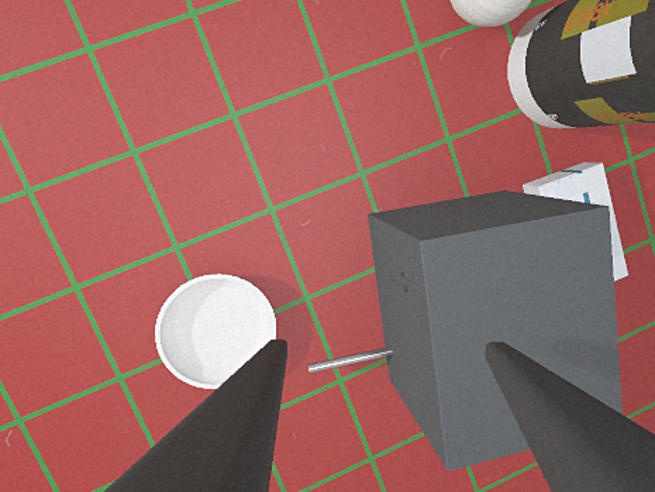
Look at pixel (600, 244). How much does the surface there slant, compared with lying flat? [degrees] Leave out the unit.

0

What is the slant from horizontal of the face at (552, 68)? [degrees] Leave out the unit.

90

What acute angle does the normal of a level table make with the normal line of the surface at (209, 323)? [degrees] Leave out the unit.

0

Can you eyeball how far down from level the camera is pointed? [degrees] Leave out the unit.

75

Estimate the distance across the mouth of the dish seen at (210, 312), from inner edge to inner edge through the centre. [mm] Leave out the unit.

49

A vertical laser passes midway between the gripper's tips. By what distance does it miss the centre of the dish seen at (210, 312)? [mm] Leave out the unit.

57

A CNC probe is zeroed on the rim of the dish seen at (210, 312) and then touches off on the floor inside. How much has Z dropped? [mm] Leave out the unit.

7

